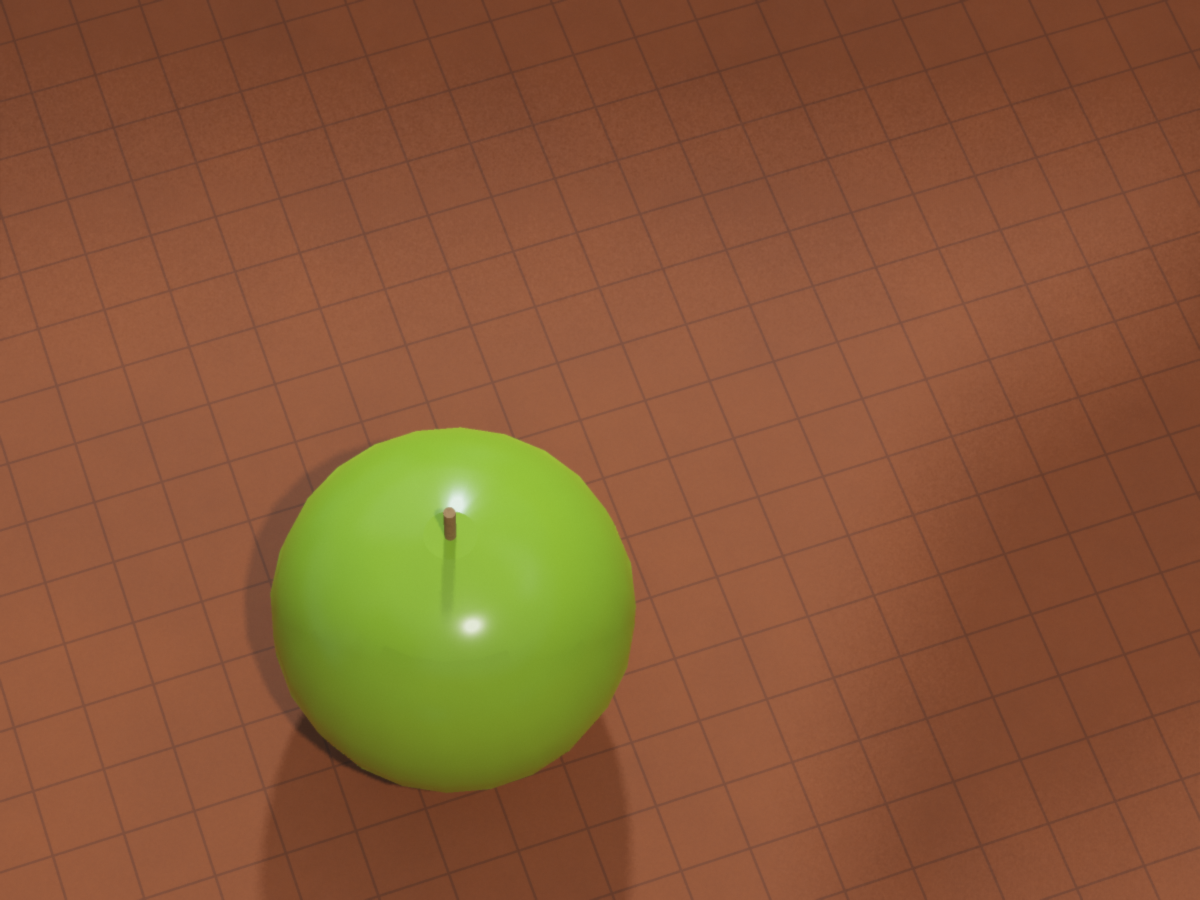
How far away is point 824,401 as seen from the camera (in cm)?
82.3

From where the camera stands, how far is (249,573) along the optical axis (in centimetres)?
80.1

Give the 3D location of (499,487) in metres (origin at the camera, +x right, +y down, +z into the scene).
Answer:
(-0.020, 0.008, 0.735)

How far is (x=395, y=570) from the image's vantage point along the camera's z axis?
2.381ft

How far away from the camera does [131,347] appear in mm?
827

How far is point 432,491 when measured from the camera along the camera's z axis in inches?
28.89

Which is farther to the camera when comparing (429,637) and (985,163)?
(985,163)

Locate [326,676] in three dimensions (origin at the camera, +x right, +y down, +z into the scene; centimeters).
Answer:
(-5.5, 4.6, 73.3)

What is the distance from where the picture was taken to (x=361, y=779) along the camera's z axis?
77.9cm

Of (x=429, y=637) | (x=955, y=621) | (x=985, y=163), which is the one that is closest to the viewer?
(x=429, y=637)

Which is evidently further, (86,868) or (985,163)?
(985,163)

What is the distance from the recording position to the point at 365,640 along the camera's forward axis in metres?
0.726

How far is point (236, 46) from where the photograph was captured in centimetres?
86.5

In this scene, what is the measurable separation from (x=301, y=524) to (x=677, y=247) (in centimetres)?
13.9

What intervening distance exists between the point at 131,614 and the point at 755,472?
14.2 cm

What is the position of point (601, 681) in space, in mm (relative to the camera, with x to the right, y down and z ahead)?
(0, 47, 742)

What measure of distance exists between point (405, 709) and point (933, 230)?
0.640 feet

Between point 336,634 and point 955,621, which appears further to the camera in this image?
point 955,621

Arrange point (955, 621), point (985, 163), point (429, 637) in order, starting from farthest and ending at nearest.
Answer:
point (985, 163) → point (955, 621) → point (429, 637)

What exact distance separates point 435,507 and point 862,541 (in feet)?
0.392

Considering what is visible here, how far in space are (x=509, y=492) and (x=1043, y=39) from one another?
21.3cm

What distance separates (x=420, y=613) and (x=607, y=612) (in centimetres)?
4.1

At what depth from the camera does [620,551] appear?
750 mm
